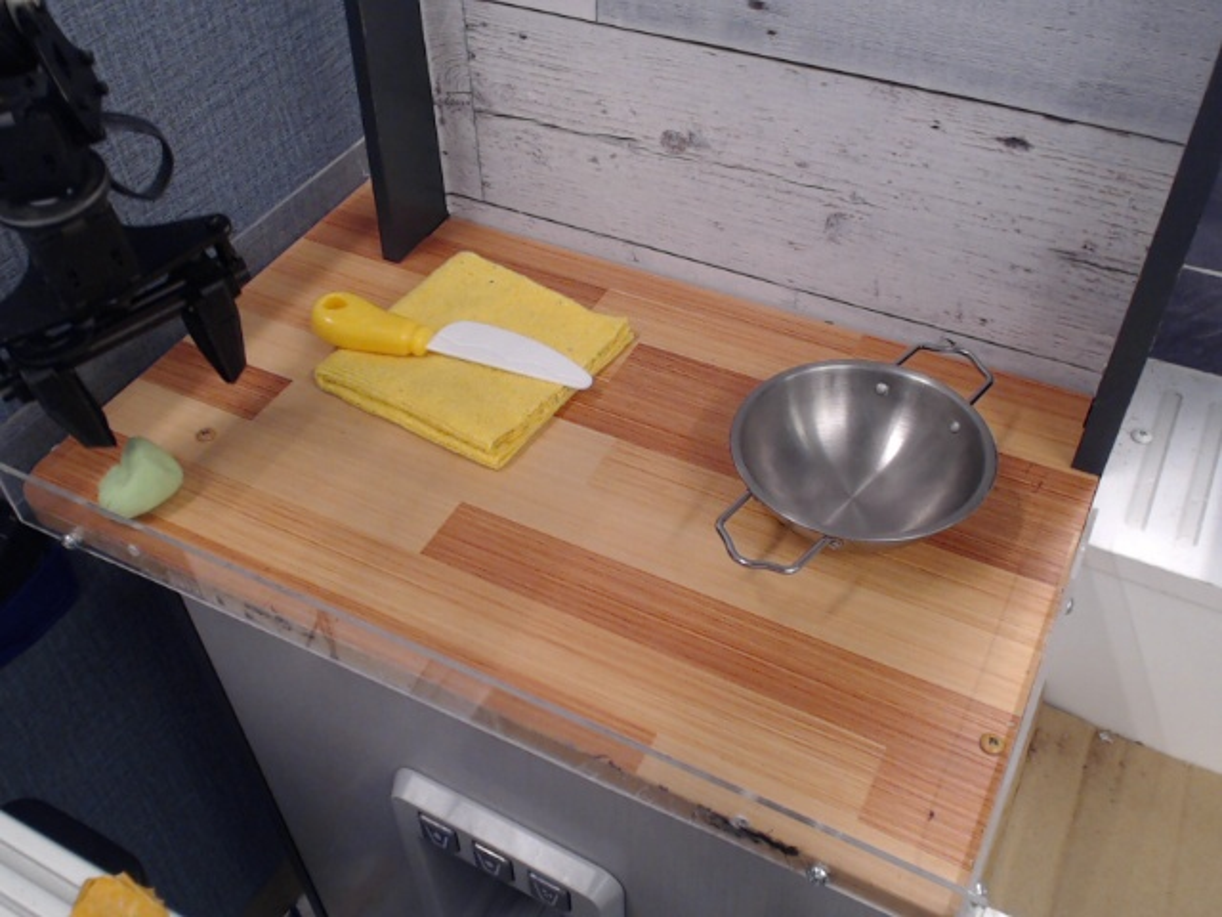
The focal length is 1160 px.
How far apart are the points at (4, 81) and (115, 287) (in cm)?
7.8
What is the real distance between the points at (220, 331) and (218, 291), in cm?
1.9
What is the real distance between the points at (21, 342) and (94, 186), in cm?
7.3
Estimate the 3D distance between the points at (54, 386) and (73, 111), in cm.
10.6
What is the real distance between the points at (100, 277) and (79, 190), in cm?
3.9
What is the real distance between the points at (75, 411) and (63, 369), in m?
0.02
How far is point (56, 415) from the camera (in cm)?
42.8
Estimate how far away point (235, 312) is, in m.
0.45
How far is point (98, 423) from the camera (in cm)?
44.3
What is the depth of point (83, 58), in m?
0.38
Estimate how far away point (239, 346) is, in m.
0.46
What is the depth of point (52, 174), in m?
0.37
